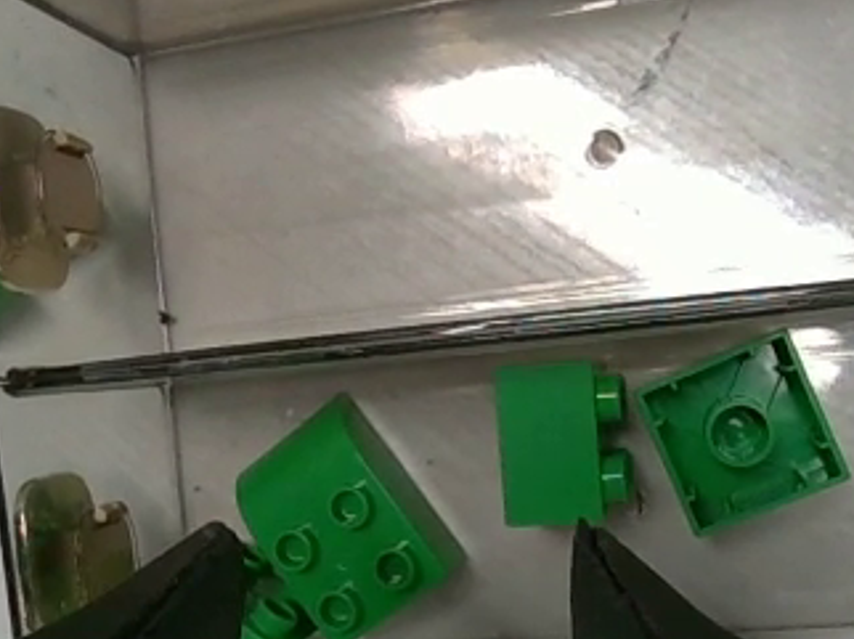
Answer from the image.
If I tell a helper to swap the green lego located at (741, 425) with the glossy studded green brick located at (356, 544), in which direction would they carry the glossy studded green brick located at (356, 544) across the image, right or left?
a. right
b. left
a
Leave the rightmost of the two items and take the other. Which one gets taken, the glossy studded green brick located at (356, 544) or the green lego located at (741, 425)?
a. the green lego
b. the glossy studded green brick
b
